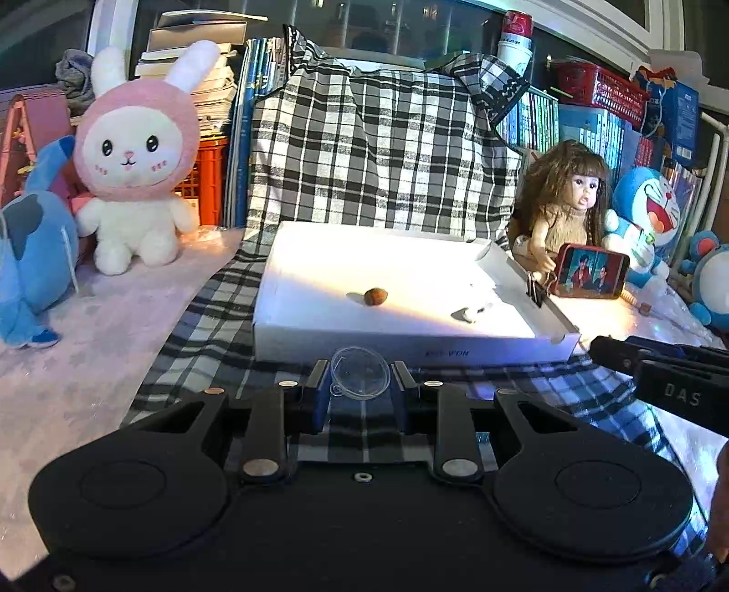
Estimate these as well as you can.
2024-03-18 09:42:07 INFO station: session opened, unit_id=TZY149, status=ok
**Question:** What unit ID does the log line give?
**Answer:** TZY149

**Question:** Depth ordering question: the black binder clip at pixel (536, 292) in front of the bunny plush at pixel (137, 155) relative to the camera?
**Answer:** No

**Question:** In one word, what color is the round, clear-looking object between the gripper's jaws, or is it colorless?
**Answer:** Colorless

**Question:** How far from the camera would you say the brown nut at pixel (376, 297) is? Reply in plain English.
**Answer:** The image puts the brown nut at pixel (376, 297) at a depth of 331 mm.

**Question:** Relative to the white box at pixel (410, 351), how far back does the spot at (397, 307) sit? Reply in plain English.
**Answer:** Relative to the white box at pixel (410, 351), the spot at (397, 307) is further back by 85 mm.

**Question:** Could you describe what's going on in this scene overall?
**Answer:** A black gripper faces a shallow white box set on a black and white checked cloth, with a few small items in the box. Plush toys, a long-haired doll and a phone surround it. Stacks of books and a red basket fill the background by the windows.

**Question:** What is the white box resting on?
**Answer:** A checked cloth

